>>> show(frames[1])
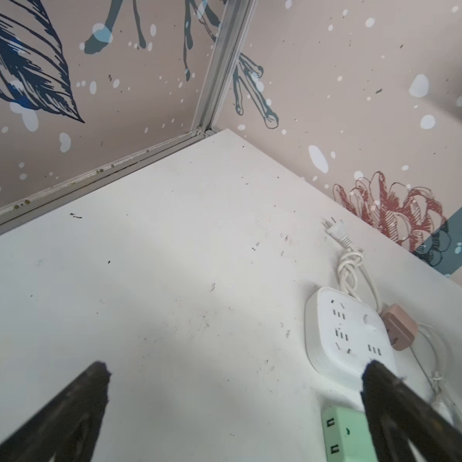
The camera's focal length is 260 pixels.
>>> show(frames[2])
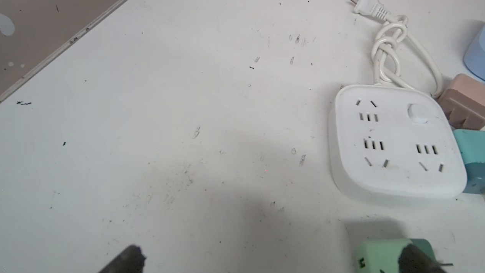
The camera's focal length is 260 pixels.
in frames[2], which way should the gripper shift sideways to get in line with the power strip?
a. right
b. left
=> a
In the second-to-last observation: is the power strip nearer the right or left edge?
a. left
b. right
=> b
